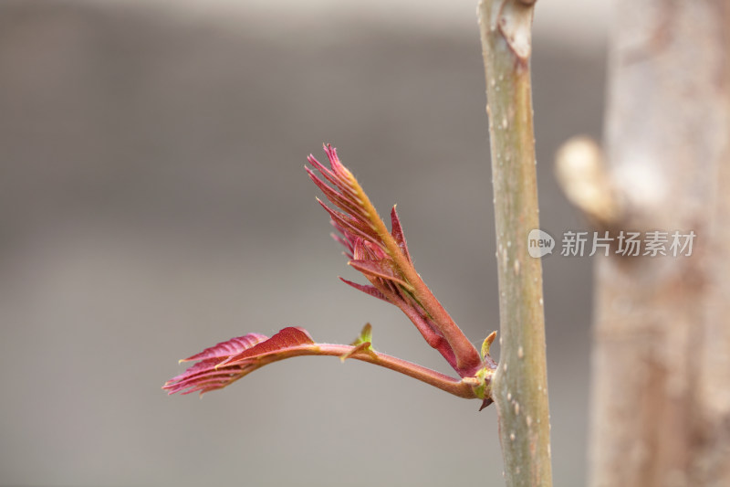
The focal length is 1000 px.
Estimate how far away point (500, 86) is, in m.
0.224
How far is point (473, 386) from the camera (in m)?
0.239
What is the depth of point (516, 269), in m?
0.228
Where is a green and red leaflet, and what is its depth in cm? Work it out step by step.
Location: (384, 285)
Edges: (162, 386), (494, 334)
Size in pixels = sqrt((494 - 162)**2 + (386 - 334)**2) = 336 px
True size ~ 8.0 cm
Depth = focal length * true size / size in pixels = 1000 * 8.0 / 336 = 23.8 cm
